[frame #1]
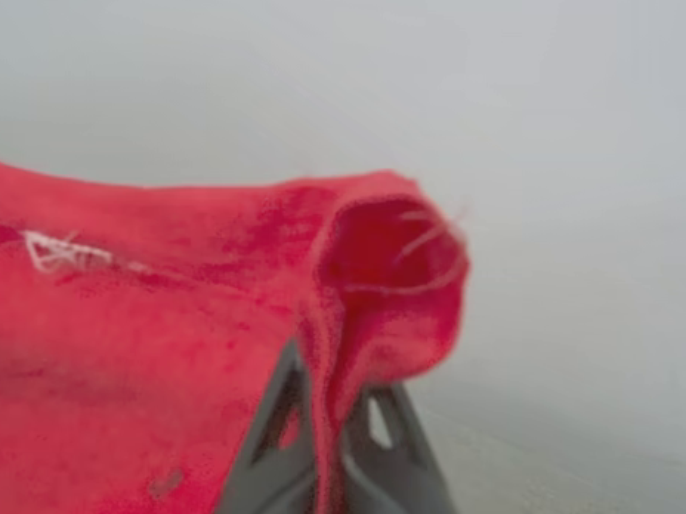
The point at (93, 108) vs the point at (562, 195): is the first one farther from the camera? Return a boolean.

true

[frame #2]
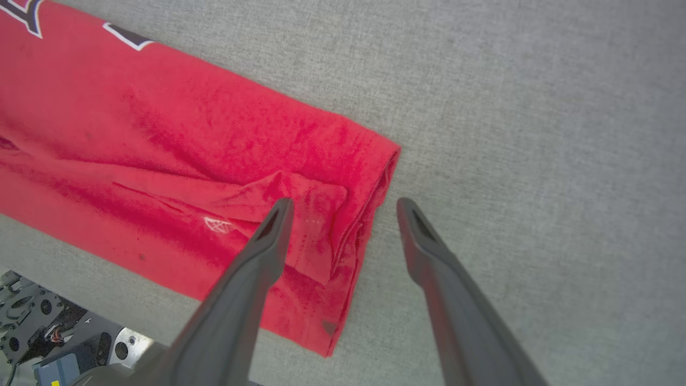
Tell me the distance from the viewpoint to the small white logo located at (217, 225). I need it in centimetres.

14.7 centimetres

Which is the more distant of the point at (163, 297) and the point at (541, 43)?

the point at (163, 297)

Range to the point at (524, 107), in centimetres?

13.5 centimetres

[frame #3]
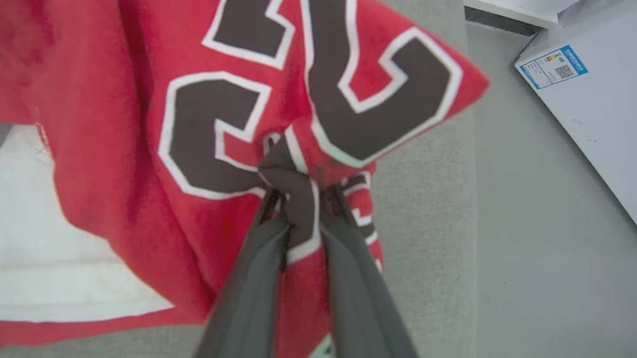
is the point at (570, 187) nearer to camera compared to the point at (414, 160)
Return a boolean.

false

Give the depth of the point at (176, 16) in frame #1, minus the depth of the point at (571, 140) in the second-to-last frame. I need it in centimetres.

44.8 centimetres

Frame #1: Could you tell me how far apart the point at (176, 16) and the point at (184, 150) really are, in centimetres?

11.4 centimetres

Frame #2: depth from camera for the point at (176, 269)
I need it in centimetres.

14.7 centimetres

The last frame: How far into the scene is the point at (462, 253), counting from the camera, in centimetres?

20.5 centimetres

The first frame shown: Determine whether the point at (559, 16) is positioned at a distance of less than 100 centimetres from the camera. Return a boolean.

true

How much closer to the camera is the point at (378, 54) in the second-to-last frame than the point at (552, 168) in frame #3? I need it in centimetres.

70.6 centimetres

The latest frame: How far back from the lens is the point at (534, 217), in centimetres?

82.2 centimetres

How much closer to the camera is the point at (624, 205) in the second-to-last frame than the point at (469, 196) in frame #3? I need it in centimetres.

7.9 centimetres

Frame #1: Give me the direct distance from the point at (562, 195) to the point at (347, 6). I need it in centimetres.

20.2 centimetres

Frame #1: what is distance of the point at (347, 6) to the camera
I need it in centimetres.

51.9 centimetres

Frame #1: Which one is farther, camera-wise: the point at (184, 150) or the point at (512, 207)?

the point at (184, 150)

